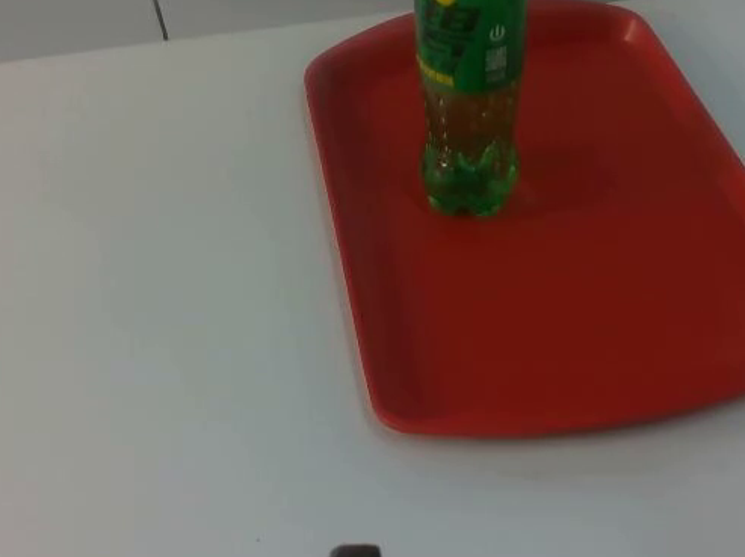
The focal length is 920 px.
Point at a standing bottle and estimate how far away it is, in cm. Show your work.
Location: (470, 109)
Endpoints: (423, 95), (517, 95)
Apparent size = 517 - 423 = 94 px
Real size ≈ 5.2 cm
Distance = focal length × real size / apparent size = 920 × 5.2 / 94 = 50.9 cm
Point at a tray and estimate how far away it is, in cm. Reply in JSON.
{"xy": [597, 337], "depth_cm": 50.9}
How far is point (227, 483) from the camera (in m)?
0.462
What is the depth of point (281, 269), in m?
0.557
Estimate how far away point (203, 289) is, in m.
0.549
